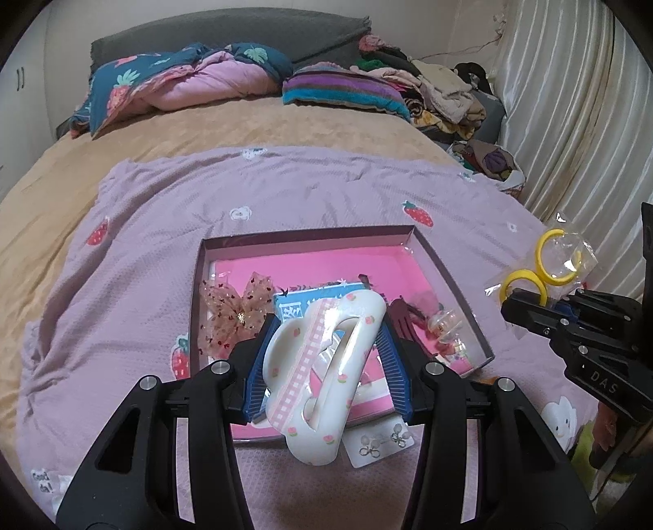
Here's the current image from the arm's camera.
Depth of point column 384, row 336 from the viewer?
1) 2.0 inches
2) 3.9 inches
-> 2
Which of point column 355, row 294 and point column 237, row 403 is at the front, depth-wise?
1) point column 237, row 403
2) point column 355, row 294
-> 1
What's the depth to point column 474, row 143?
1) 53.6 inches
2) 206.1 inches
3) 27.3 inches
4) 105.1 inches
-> 1
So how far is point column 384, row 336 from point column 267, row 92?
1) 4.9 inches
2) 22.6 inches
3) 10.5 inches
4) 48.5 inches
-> 4
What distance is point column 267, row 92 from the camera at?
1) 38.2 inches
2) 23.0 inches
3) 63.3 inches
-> 1
